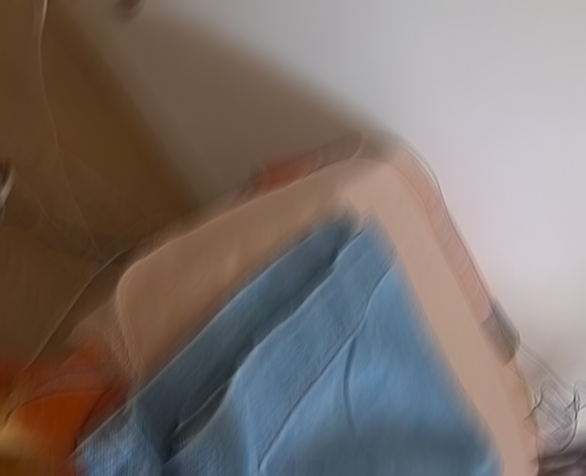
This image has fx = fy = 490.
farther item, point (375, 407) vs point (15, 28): point (15, 28)
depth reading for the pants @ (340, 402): 206 millimetres
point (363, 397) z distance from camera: 223 millimetres
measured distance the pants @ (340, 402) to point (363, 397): 21 millimetres
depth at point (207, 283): 182 millimetres
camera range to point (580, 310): 654 millimetres
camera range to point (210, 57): 759 millimetres
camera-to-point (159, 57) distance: 787 millimetres
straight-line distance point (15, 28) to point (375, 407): 821 millimetres
